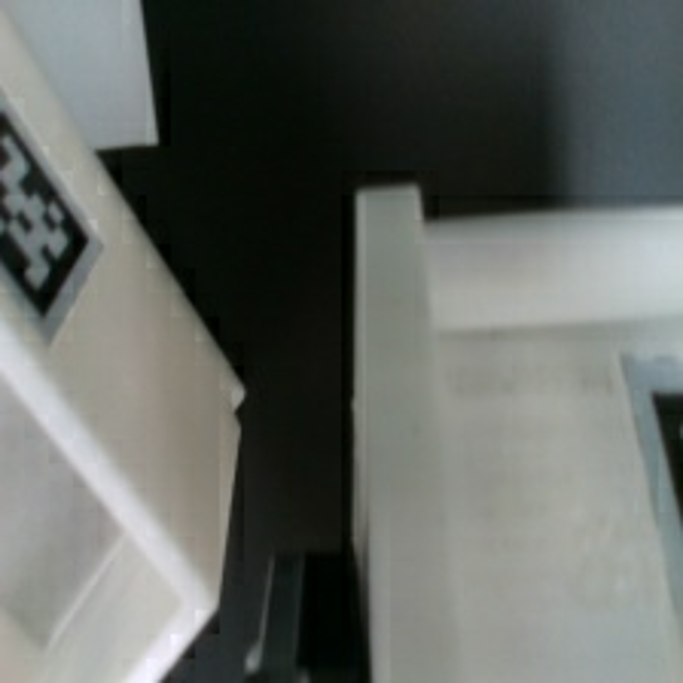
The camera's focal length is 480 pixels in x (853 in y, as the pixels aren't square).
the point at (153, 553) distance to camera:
8.8 centimeters
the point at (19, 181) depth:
9.0 centimeters
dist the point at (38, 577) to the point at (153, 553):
7.7 centimeters
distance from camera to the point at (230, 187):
11.9 centimeters
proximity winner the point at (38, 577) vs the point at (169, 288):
the point at (169, 288)
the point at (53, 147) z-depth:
10.0 centimeters
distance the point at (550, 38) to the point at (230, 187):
8.0 centimeters
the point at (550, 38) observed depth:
11.6 centimeters
